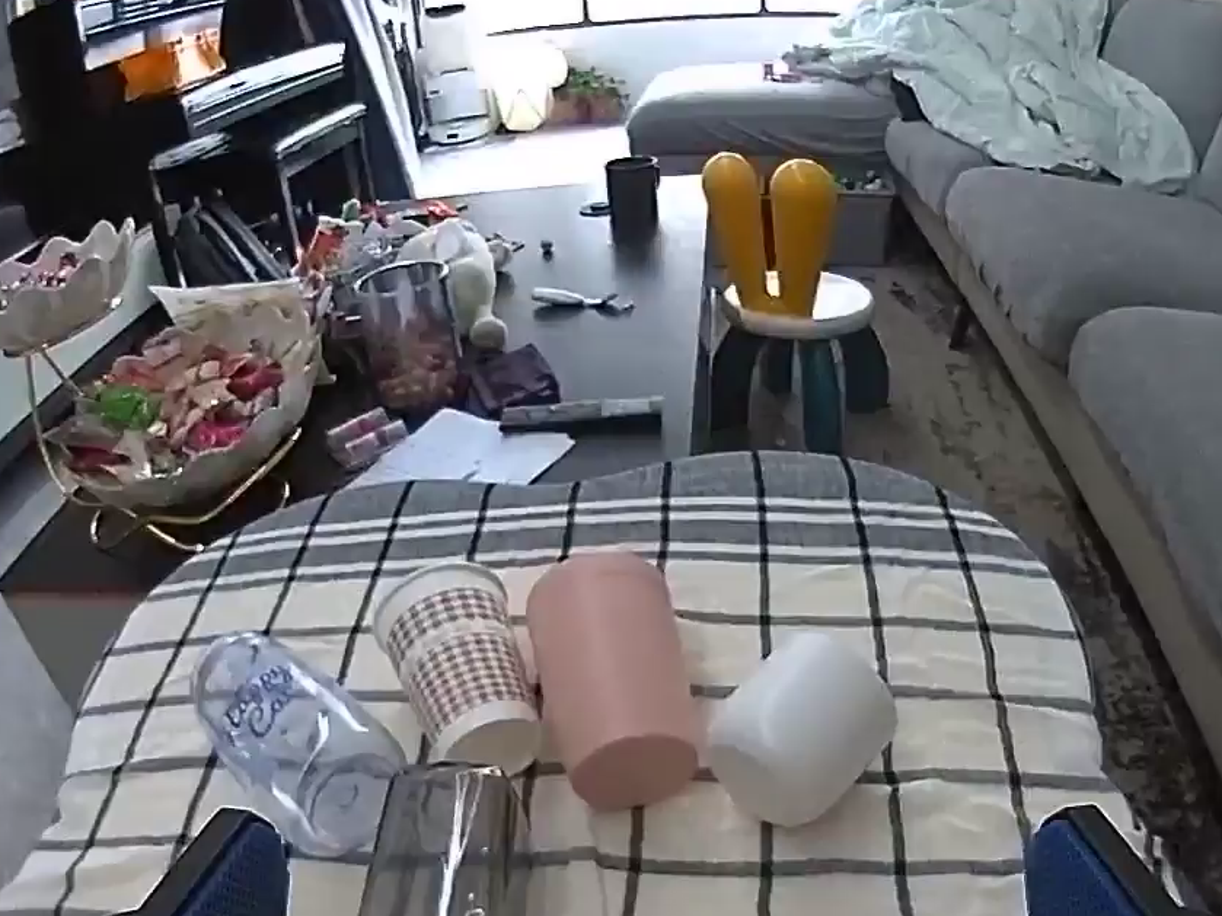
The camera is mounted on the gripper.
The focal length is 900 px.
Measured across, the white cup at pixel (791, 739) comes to 3 inches.
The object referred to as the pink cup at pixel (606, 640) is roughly 5 inches long.
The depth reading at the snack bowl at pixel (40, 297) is 24 inches.
